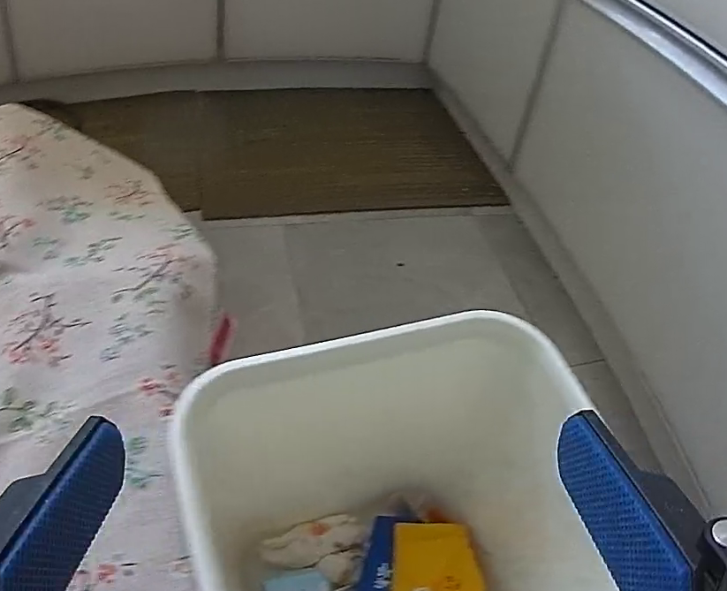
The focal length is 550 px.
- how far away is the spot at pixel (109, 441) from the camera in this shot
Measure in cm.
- 9.8 cm
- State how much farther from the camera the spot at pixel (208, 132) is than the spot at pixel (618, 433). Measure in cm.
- 30.2 cm
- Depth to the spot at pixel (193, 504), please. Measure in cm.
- 22.1 cm
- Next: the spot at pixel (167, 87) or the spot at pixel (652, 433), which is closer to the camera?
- the spot at pixel (652, 433)
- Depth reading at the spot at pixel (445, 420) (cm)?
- 37.3 cm
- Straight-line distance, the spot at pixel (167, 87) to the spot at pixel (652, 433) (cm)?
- 96.8 cm
